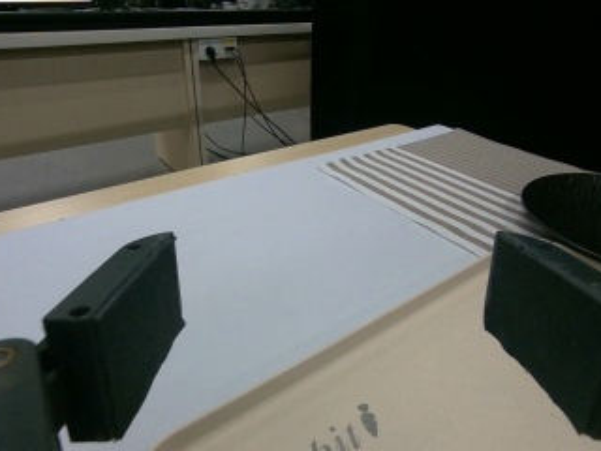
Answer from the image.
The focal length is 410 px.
From where the picture was taken, the spot at pixel (400, 162) is about 0.57 m away.
The extra depth of the spot at pixel (85, 183) over the spot at pixel (21, 34) is 0.94 m.
With the spot at pixel (342, 205) set to zero depth, the spot at pixel (226, 96) sits at 1.29 m.
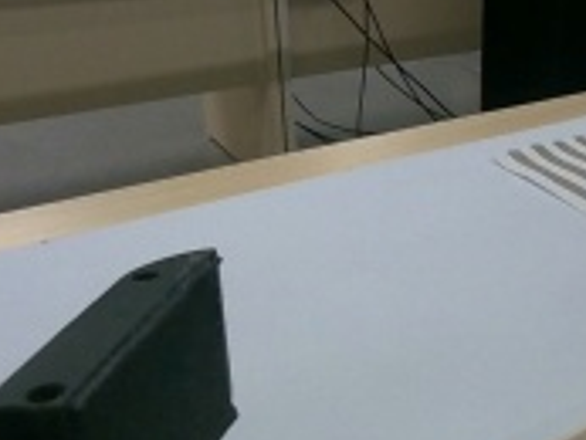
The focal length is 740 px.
From where the picture was taken, the spot at pixel (120, 22) is about 1.62 m away.
The extra depth of the spot at pixel (99, 174) over the spot at pixel (580, 330) is 2.08 m.
With the spot at pixel (570, 350) set to zero depth, the spot at pixel (1, 170) sits at 2.16 m.
